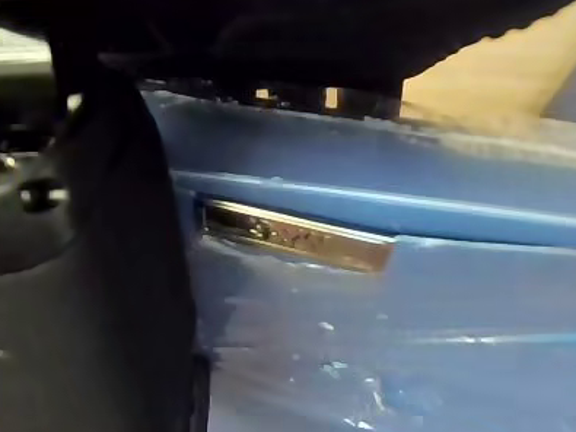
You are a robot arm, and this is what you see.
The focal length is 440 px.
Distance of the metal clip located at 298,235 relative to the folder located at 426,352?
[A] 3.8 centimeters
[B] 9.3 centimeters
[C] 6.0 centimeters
[A] 3.8 centimeters
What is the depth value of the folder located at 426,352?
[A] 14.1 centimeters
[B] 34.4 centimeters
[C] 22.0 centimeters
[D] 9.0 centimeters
[D] 9.0 centimeters
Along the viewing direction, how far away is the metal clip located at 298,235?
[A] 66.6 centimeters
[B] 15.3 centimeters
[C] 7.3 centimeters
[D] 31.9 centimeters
[C] 7.3 centimeters
